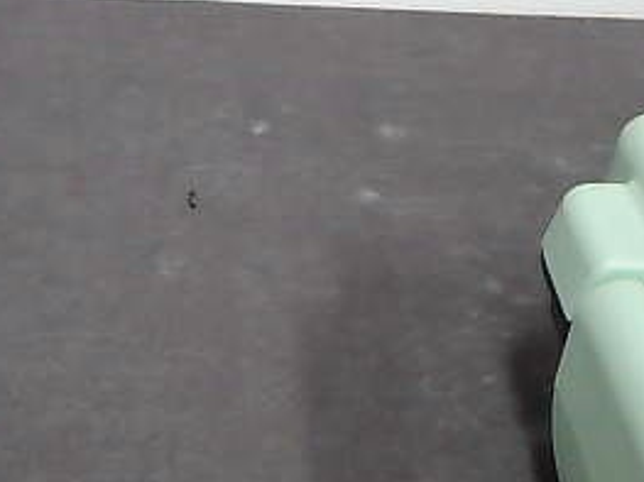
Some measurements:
nearer the camera? the spot at (133, 152) or the spot at (91, 74)
Return JSON.
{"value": "spot at (133, 152)"}
distance the spot at (121, 116) and the spot at (162, 150)
Measure in centimetres. Return JSON.
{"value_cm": 4.3}
The spot at (121, 116) — depth? Measure in centimetres. Return JSON.
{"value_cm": 53.1}
Say the depth of the spot at (571, 20). Measure in centimetres. Return JSON.
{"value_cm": 70.9}
So how far away from us is the spot at (268, 253) in this picture? Measure in centimetres. Return JSON.
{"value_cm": 42.6}
Say the depth of the spot at (361, 258). Measure in centimetres. Return JSON.
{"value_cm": 42.7}
Under 30 centimetres from the camera, the spot at (162, 150)? Return JSON.
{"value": false}
